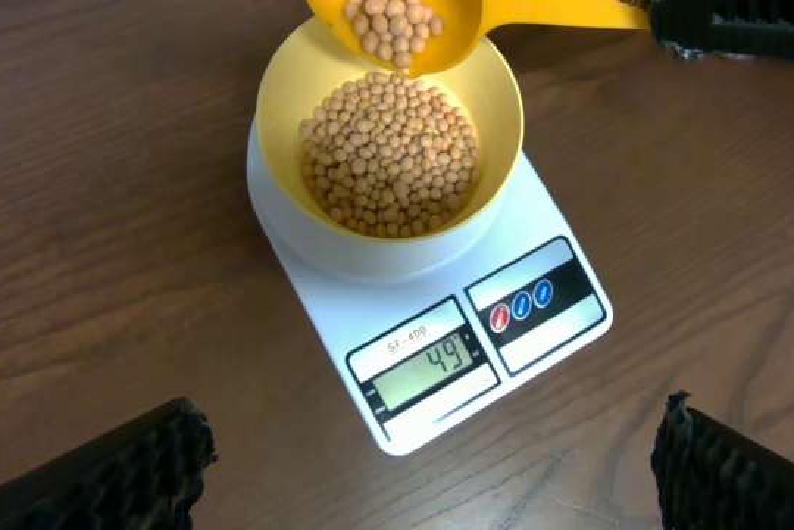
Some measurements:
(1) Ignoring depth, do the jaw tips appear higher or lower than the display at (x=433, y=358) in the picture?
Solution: lower
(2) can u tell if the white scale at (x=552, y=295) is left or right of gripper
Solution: right
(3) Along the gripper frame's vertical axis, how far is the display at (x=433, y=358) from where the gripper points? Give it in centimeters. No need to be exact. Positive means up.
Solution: -8
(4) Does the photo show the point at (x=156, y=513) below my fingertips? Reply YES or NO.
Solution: YES
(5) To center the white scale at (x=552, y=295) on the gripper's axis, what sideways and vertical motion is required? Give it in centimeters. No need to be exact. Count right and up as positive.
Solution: 7, -6
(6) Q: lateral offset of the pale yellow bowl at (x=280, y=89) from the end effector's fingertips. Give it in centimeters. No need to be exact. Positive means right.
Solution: -7
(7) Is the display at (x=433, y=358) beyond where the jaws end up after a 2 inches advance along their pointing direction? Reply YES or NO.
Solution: YES
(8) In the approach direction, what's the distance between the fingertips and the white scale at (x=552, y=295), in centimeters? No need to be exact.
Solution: 16
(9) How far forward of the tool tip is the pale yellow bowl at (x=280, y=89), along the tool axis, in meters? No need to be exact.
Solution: 0.16
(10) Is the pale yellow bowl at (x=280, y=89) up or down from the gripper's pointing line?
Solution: up
